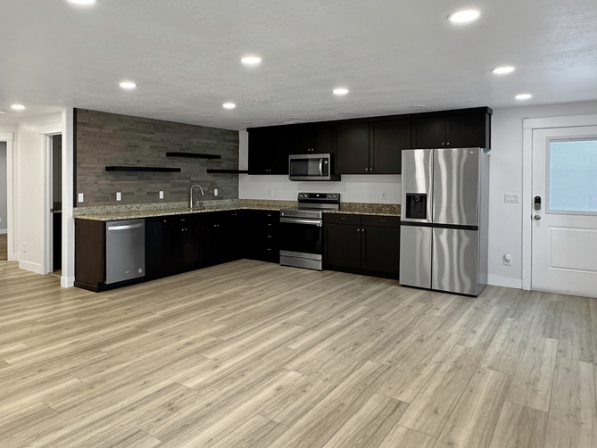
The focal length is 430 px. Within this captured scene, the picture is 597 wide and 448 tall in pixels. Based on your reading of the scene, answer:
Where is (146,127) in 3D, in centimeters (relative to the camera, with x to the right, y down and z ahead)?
(-230, -146, 623)

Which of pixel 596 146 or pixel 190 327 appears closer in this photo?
pixel 190 327

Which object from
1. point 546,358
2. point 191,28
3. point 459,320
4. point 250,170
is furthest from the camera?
point 250,170

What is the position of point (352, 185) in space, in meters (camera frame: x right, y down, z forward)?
(0.85, -0.65, 7.28)

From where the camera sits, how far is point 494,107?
19.5 ft

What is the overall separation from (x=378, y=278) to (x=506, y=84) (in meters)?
3.13

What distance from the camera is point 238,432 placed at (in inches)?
96.5

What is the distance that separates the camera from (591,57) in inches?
140

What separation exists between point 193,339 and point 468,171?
3.89m

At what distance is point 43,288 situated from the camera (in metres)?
5.32

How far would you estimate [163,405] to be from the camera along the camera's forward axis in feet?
8.75

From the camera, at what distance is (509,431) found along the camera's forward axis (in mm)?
2682

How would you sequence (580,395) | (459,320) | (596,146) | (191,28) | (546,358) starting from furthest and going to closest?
(596,146) > (459,320) > (546,358) > (580,395) > (191,28)

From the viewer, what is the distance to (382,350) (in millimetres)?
3774

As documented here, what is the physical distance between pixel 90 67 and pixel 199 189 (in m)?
4.09

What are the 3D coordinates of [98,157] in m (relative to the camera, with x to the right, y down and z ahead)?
(-2.74, -0.91, 5.58)

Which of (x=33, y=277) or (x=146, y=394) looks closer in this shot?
(x=146, y=394)

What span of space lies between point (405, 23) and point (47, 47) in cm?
241

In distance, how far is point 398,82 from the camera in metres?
4.25

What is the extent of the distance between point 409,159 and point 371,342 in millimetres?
2885

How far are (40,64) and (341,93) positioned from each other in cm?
295

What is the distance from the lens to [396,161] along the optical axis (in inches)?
255

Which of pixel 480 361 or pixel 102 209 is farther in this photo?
pixel 102 209
